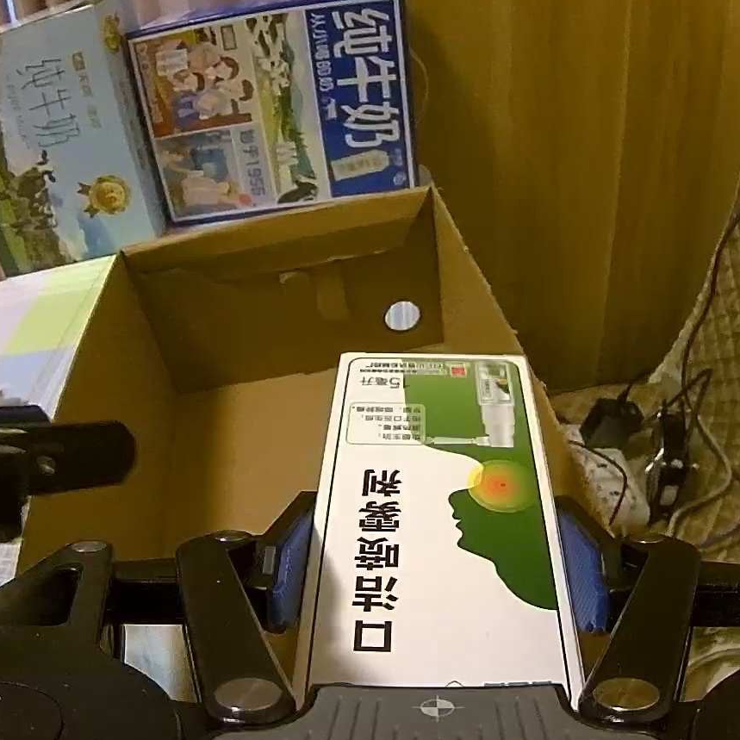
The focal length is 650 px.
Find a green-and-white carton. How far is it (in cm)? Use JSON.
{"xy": [445, 517], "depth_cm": 12.6}
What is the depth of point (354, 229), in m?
0.403
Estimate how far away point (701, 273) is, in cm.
93.1
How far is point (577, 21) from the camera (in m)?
0.665
